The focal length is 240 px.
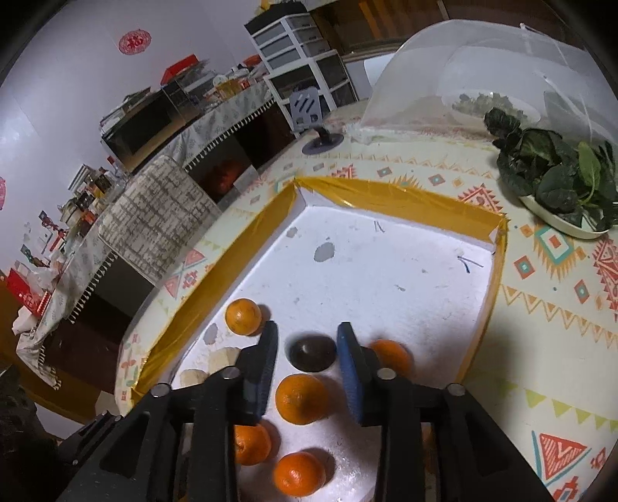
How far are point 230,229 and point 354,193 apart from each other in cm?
20.4

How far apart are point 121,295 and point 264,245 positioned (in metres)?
1.63

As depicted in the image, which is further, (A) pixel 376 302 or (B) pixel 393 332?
(A) pixel 376 302

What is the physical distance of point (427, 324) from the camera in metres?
0.15

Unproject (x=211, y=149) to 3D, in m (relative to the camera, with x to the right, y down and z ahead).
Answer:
(-0.499, -0.623, 1.082)

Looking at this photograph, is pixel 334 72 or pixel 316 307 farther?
pixel 334 72

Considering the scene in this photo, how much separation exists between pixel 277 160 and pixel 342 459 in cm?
46.9

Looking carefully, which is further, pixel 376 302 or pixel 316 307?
pixel 316 307

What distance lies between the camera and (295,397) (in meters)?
0.13

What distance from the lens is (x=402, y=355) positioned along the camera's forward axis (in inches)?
5.01

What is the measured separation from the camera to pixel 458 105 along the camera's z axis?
25.9 cm

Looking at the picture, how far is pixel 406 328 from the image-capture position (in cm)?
15.8

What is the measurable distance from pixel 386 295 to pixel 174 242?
84.5 cm

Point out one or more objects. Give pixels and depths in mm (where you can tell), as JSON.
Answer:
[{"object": "patterned tablecloth", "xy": [541, 309]}, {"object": "orange", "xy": [303, 398], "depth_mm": 129}]

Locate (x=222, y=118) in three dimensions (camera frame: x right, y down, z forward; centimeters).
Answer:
(-45.4, -81.5, 106.2)

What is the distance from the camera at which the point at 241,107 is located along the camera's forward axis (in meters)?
1.11

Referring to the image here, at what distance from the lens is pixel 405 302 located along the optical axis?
0.17 meters

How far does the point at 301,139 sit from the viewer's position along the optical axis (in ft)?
1.51
